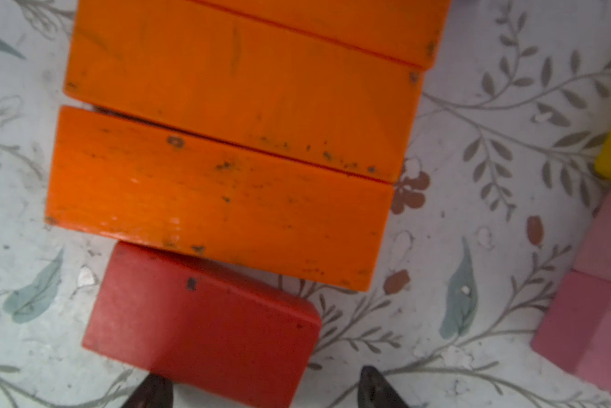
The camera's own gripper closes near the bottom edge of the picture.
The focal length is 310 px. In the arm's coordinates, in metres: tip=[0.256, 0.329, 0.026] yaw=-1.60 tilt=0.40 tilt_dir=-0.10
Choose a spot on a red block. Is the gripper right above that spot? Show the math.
Red block: pixel (202, 326)
Spot straight below the gripper: (267, 386)
Gap right in the picture ≈ -0.018 m
Gap up in the picture ≈ 0.021 m
Picture right, in the arm's axes = (cos(yaw), sin(yaw)) = (cos(-1.60), sin(-1.60)) = (-0.029, -1.000)
Picture up, in the arm's axes = (-sin(yaw), cos(yaw)) = (1.000, -0.029)
Move = gap right · picture right + gap up · picture up = -0.018 · (-0.029, -1.000) + 0.021 · (1.000, -0.029) = (0.022, 0.017) m
New position = tip + move = (0.256, 0.329) + (0.022, 0.017) = (0.278, 0.346) m
Length of the move = √(0.022² + 0.017²) = 0.028 m
Lined up (within 0.02 m)? 0.028 ≥ 0.02, so no
